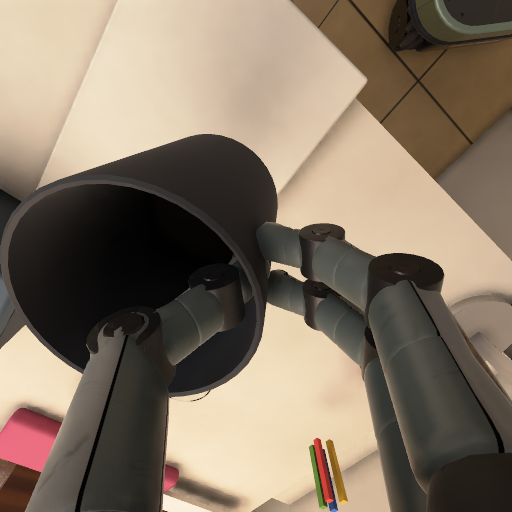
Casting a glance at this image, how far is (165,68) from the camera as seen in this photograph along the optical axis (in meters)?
0.275

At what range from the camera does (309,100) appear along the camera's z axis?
289mm

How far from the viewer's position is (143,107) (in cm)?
28.9

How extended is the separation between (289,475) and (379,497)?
7.72 inches

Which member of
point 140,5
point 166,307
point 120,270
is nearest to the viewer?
point 166,307

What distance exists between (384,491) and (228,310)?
2.464 ft

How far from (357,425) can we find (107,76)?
2.099ft

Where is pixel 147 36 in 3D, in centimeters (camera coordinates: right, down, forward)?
(-9.8, -19.8, 26.4)

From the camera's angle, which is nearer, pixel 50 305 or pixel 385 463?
pixel 385 463

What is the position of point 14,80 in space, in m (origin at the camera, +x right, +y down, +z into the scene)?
(-0.239, -0.174, 0.289)

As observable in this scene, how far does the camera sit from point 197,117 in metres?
0.294

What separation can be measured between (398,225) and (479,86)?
0.926m

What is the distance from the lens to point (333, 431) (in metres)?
0.546

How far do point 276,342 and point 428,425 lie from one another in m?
0.418

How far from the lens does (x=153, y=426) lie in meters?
0.061

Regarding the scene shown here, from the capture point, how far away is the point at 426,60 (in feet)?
2.945

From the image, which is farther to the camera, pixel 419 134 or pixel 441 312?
pixel 419 134

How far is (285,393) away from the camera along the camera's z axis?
1.634ft

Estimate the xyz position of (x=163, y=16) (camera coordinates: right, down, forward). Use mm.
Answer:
(-81, -211, 258)

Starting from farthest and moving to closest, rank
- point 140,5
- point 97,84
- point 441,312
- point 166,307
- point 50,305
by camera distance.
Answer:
point 97,84 > point 140,5 > point 50,305 > point 166,307 > point 441,312

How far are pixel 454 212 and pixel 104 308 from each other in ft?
1.284

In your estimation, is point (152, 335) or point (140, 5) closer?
point (152, 335)

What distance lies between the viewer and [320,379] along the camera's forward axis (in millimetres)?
484
